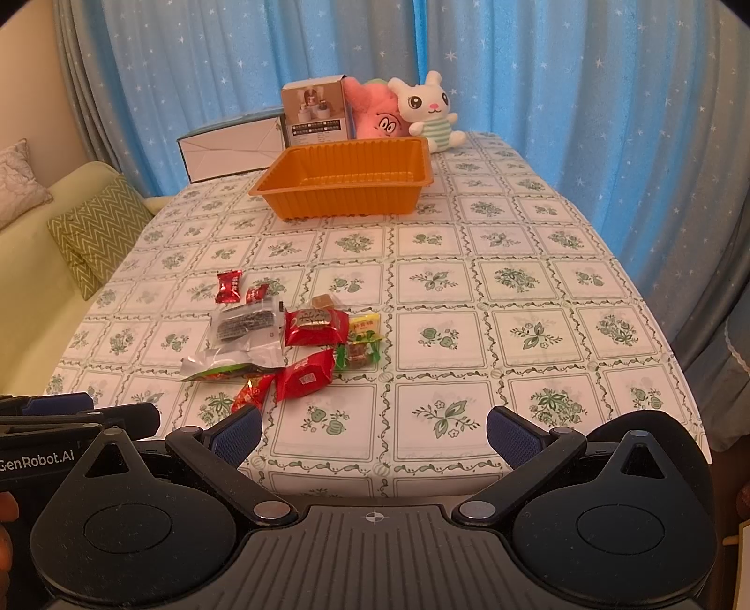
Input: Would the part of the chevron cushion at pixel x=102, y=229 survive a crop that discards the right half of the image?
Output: Yes
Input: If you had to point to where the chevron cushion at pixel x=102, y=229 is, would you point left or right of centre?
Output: Left
